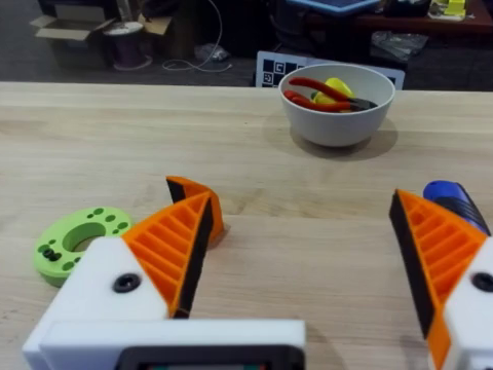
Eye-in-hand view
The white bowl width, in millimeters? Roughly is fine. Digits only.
127

